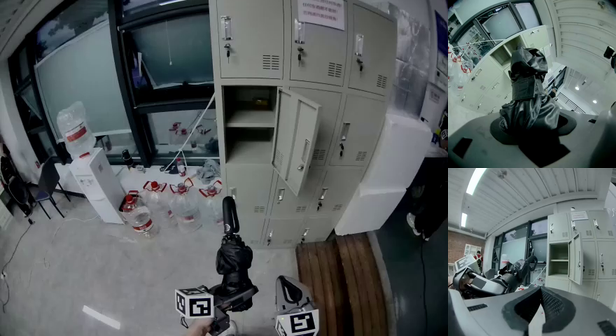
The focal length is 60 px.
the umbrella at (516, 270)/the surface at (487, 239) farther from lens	The surface at (487, 239)
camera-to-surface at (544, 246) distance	1730 millimeters
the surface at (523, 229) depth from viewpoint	2335 millimeters
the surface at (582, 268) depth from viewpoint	338 millimeters
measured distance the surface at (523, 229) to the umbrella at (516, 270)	2371 millimeters
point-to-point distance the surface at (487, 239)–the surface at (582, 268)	5105 millimeters
